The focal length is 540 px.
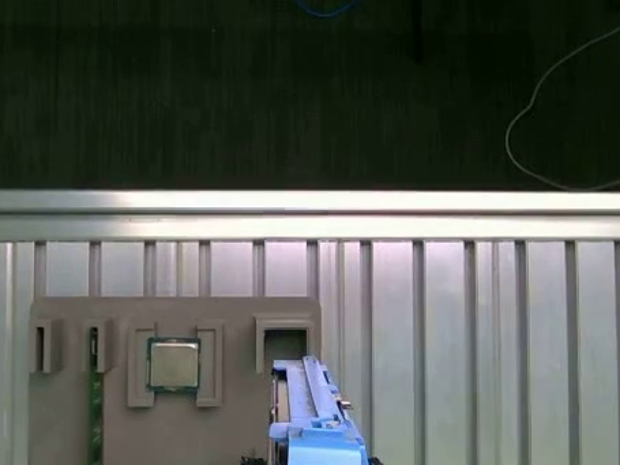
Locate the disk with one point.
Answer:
(319, 431)

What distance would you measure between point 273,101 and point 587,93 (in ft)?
2.479

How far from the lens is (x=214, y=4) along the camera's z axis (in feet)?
4.053

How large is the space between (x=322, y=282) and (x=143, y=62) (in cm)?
99.1

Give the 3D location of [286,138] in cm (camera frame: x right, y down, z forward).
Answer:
(-5.3, -21.3, 123.0)

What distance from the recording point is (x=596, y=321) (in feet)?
1.373

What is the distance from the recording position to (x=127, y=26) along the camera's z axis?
3.975 ft

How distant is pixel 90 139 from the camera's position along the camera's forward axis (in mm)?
1185

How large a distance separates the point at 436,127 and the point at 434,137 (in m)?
0.024

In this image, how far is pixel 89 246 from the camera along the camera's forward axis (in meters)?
0.384

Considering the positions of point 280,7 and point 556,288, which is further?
point 280,7

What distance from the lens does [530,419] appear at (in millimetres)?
408

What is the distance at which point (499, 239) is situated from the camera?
417 millimetres

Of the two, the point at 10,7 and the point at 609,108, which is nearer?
the point at 10,7

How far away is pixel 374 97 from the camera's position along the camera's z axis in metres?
1.260

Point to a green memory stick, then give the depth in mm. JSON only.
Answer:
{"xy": [96, 419], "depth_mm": 358}

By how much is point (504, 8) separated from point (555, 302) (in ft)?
3.632

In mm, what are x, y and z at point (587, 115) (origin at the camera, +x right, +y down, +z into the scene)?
(663, -280, 1317)

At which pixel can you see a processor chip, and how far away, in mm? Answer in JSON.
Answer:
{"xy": [173, 364], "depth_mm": 365}
